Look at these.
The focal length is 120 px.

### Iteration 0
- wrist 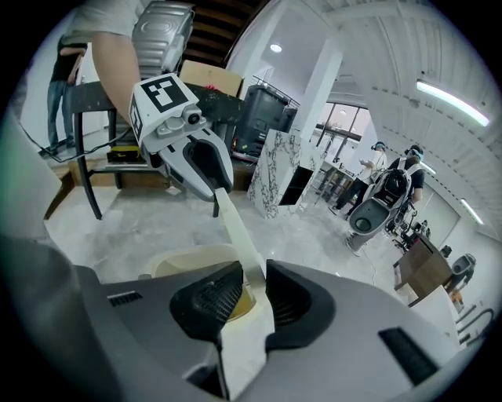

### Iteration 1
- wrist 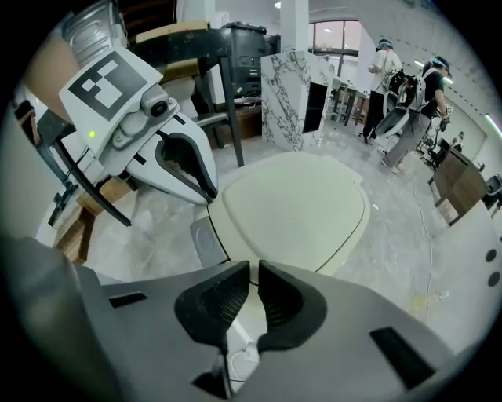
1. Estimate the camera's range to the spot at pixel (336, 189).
0.15 m
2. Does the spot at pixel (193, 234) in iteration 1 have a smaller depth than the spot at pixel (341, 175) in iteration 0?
yep
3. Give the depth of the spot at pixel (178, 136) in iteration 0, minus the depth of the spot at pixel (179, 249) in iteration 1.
-0.40 m
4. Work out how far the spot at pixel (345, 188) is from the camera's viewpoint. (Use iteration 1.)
0.15 m
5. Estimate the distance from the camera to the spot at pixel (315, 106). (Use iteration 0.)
1.19 m
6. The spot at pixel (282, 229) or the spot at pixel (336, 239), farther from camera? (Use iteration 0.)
the spot at pixel (336, 239)
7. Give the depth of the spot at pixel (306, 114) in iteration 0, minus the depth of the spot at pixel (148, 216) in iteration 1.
0.61 m
